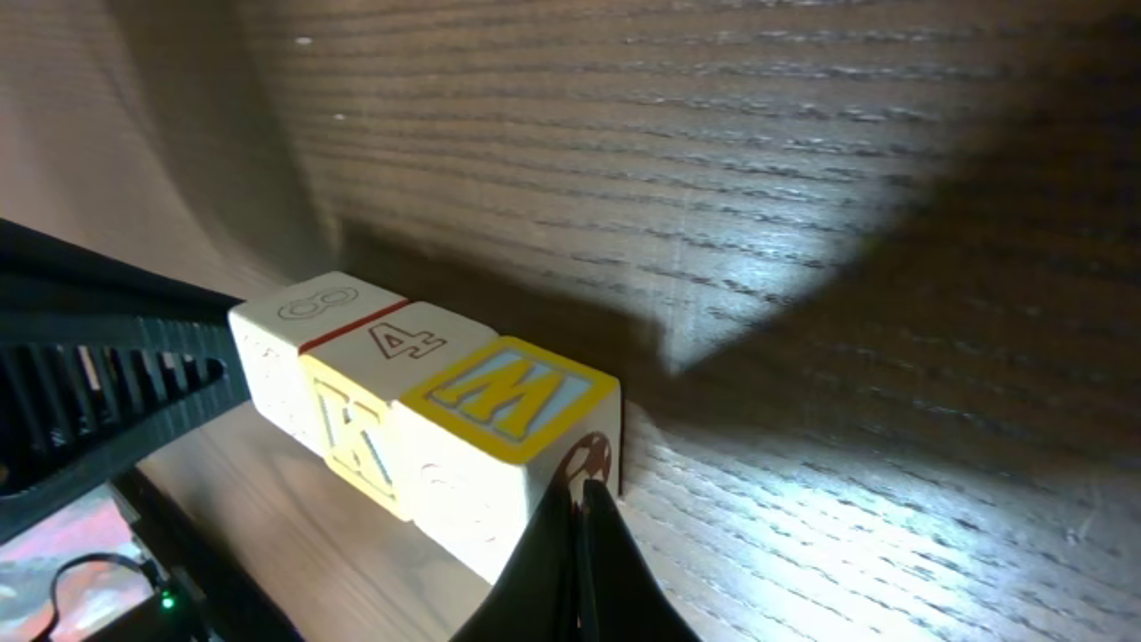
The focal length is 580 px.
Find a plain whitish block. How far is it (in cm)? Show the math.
Position in the image: (291, 320)
Edges: (260, 412), (336, 273)
Size in the image = sqrt((336 - 260)^2 + (412 - 273)^2) = 158 px
Real size ≈ 3.8 cm
Distance from the camera = focal length * real size / size in the image = 580 * 3.8 / 158 = 13.9 cm
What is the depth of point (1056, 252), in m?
0.06
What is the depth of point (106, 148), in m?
0.25
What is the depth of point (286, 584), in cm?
33.4
